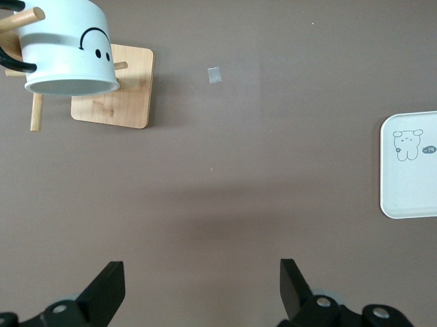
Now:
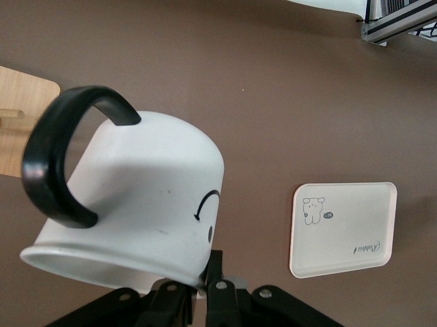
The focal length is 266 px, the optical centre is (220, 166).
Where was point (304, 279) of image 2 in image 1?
[400, 220]
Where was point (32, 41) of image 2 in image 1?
[130, 20]
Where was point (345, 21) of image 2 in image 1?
out of view
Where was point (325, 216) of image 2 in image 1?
[425, 151]
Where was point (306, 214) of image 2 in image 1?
[398, 150]
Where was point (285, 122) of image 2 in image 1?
[364, 49]
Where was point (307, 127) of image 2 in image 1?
[394, 50]
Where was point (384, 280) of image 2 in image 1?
out of view
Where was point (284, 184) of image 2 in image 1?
[368, 117]
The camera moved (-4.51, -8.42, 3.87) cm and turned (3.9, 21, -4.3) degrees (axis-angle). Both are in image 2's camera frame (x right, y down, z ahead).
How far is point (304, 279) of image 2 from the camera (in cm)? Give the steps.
Match in image 1: (400, 220)
Lens distortion: small
With the camera's turn undone = (400, 220) rotated by (-3.9, -21, 4.3) degrees = (279, 238)
Disparity in y = 238 - 279 = -41 px
Pixels from centre = 238 - 166 = 72 px
Depth = (focal length * move down - pixels from centre * move ahead) / disparity = (266 * (-8.42) - 72 * 3.87) / (-41) = (-2239.72 - 278.64) / (-41) = -2518.36 / (-41) = 61.4 cm
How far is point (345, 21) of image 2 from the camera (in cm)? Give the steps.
Match in image 1: out of view, so can't triangulate
Depth by eye ~ 59.1 cm
